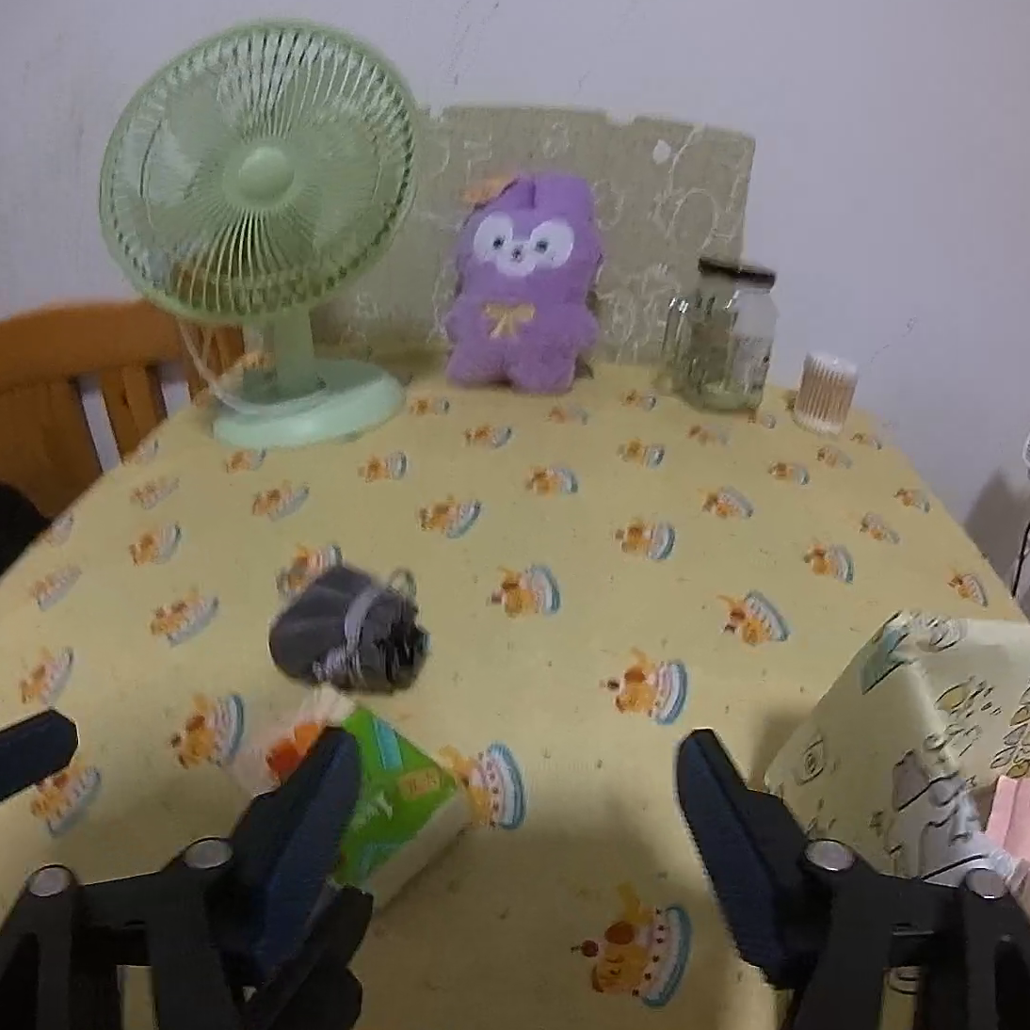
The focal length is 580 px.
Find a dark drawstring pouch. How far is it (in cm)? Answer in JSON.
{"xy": [351, 632], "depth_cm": 21.5}
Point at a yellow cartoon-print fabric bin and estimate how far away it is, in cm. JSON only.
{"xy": [989, 700], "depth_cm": 14.0}
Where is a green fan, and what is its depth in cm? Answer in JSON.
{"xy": [257, 168], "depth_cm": 24.8}
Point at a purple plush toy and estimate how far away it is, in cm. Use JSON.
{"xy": [519, 321], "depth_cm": 46.5}
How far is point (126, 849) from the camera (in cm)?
16.8
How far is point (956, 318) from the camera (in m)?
0.486
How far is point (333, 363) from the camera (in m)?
0.504
